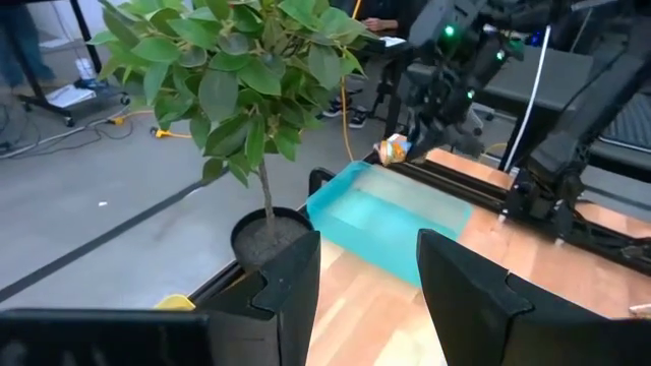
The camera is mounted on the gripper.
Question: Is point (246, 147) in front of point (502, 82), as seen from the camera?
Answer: yes

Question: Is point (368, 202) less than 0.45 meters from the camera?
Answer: no

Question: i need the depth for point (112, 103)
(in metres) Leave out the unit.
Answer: 2.99

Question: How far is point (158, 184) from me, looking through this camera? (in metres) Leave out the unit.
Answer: 2.09

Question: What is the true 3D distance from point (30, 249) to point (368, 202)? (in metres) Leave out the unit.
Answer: 1.84

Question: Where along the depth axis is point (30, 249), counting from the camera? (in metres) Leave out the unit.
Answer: 1.62

